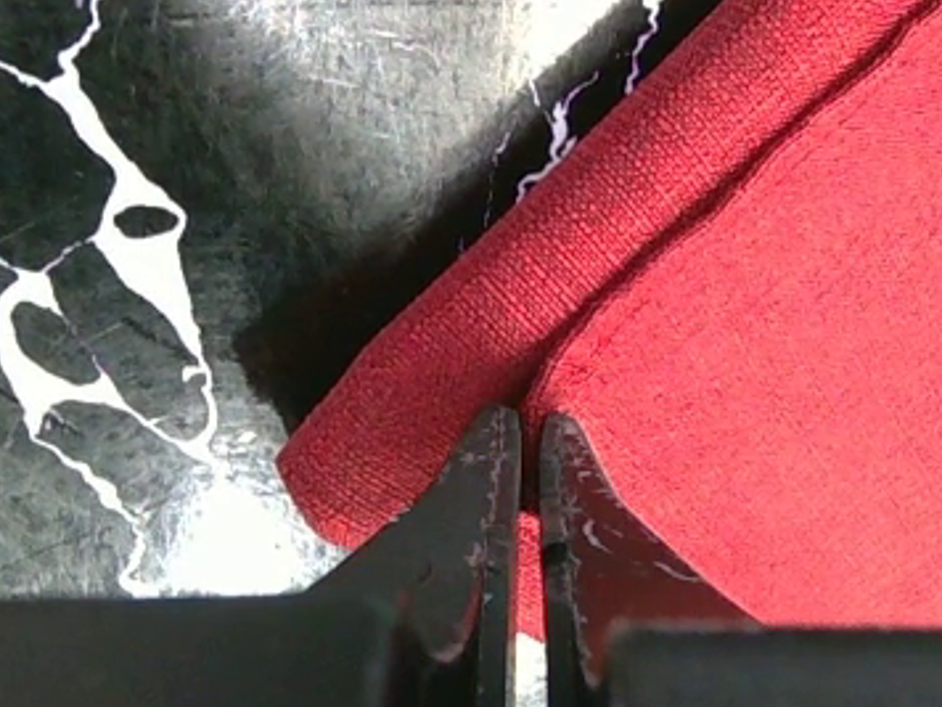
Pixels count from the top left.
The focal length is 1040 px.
<question>Give the along-axis distance from the fingertip plane to the red cloth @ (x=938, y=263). Roughly is fine.</question>
<answer>43 mm</answer>
<question>To get my fingers lined up with the red cloth, which way and how far do I move sideways? Roughly is fine.</question>
<answer>71 mm right</answer>
